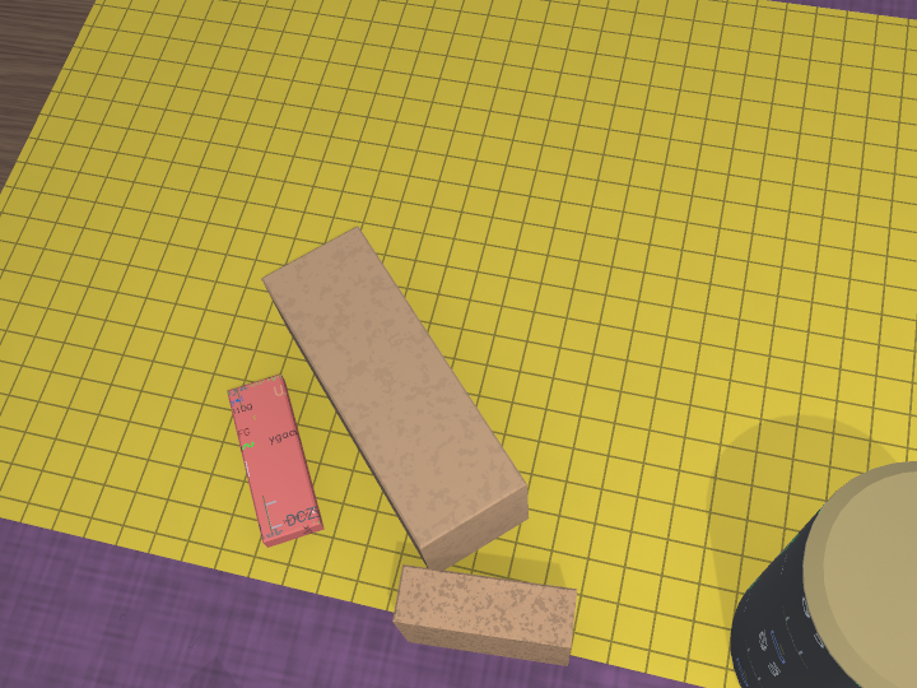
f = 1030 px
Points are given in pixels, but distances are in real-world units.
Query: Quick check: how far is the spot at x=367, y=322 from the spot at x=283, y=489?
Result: approximately 0.07 metres
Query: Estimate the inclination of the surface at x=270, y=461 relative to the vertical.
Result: approximately 90 degrees
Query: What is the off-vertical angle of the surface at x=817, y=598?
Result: approximately 45 degrees
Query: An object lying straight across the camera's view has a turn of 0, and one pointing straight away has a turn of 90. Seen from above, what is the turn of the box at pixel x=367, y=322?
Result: approximately 59 degrees
